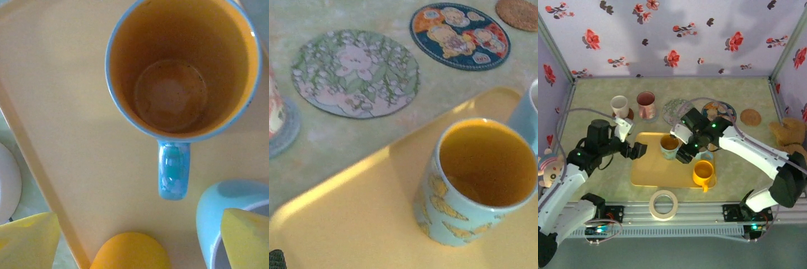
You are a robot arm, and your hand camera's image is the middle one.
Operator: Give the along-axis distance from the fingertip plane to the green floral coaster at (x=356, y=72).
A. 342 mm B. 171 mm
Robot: A
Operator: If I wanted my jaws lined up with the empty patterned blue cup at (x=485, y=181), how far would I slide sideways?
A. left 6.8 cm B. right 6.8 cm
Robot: B
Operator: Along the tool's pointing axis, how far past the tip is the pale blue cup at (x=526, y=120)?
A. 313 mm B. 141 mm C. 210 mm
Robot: C
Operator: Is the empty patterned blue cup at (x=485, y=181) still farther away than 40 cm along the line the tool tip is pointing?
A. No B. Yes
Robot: A
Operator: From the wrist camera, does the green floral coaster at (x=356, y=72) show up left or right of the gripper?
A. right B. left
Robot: B
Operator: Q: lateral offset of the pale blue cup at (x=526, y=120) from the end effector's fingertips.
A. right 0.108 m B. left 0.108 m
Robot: A
